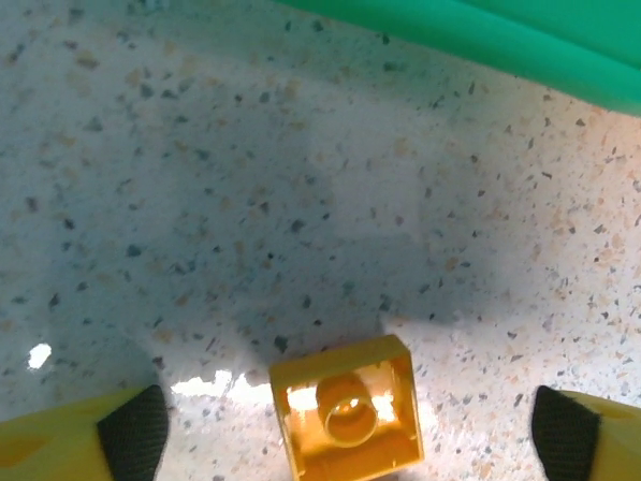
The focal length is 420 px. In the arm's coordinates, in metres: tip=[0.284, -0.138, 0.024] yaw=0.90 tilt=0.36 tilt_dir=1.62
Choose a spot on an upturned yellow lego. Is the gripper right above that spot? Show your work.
Upturned yellow lego: at (346, 430)
Going straight down, the gripper lands at: (346, 405)
Error right in the image ≈ 0.001 m
Error up in the image ≈ -0.007 m
Image right, in the arm's axes = (cos(yaw), sin(yaw)) = (cos(0.90), sin(0.90)) = (0.622, 0.783)
Image up, in the arm's axes = (-sin(yaw), cos(yaw)) = (-0.783, 0.622)
Move = error right × image right + error up × image up = 0.001 × (0.622, 0.783) + (-0.007) × (-0.783, 0.622) = (0.006, -0.004) m
Target = tip + move = (0.284, -0.138) + (0.006, -0.004) = (0.290, -0.142) m
Distance to move = √(0.006² + (-0.004)²) = 0.007 m
Lined up (within 0.02 m)? 0.007 < 0.02, so yes
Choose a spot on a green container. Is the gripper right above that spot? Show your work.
Green container: at (558, 48)
Going straight down, the gripper lands at: (346, 405)
Error right in the image ≈ 0.027 m
Error up in the image ≈ 0.072 m
Image right, in the arm's axes = (cos(yaw), sin(yaw)) = (cos(0.90), sin(0.90)) = (0.622, 0.783)
Image up, in the arm's axes = (-sin(yaw), cos(yaw)) = (-0.783, 0.622)
Move = error right × image right + error up × image up = 0.027 × (0.622, 0.783) + 0.072 × (-0.783, 0.622) = (-0.040, 0.066) m
Target = tip + move = (0.284, -0.138) + (-0.040, 0.066) = (0.244, -0.072) m
Distance to move = √((-0.040)² + 0.066²) = 0.077 m
Lined up (within 0.02 m)? 0.077 ≥ 0.02, so no
